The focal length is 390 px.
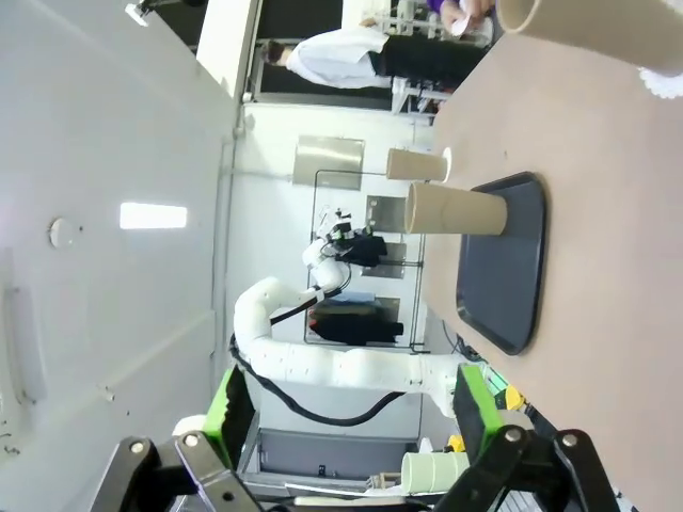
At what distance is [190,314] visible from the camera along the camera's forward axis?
3495 mm

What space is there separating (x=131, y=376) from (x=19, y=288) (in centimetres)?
124.3

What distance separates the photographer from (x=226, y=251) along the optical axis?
172.01 inches

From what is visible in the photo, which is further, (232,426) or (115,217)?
(115,217)

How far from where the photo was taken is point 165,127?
2.73m

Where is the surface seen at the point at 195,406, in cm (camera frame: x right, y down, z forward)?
(-153.1, 141.8, 355.1)

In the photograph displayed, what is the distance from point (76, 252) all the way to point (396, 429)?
3.88 m

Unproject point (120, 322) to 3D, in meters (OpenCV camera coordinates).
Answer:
(-1.525, 0.375, 2.282)

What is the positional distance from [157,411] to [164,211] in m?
1.63

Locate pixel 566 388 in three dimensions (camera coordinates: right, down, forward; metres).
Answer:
(0.251, 0.140, 0.380)

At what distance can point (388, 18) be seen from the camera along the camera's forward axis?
2.68m

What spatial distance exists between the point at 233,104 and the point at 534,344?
4473 mm

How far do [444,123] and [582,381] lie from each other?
0.86 meters

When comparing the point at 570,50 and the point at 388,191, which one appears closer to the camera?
the point at 570,50

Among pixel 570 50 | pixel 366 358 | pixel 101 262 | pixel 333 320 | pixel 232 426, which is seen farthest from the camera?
pixel 333 320

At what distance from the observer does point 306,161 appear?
4336 millimetres

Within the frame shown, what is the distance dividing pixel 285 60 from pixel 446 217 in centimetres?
231.2

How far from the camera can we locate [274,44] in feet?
7.91

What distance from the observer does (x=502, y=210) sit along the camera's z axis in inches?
23.19

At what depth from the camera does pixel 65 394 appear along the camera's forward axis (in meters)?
1.67

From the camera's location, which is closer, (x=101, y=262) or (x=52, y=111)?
(x=52, y=111)

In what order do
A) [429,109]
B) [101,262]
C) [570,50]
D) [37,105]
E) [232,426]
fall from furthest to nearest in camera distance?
[429,109]
[101,262]
[37,105]
[570,50]
[232,426]

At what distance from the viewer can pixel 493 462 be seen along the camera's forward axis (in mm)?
81
